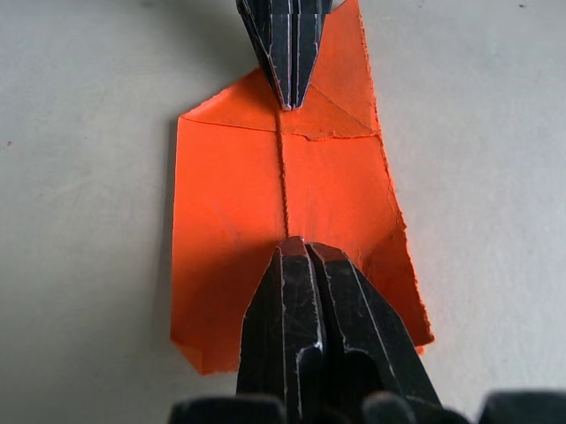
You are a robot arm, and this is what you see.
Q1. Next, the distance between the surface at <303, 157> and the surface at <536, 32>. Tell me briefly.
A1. Close to 14.6 centimeters.

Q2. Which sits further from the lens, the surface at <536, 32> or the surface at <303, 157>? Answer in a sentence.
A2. The surface at <536, 32> sits farther back.

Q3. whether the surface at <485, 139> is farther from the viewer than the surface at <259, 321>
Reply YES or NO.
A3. YES

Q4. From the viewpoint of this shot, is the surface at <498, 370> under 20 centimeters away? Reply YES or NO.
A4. YES

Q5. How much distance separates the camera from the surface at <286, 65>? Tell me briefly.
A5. Somewhere near 11.7 centimeters.

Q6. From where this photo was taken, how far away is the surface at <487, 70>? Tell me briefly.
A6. 15.2 centimeters, roughly.

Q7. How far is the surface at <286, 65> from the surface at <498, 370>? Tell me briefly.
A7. About 11.7 centimeters, straight-line.

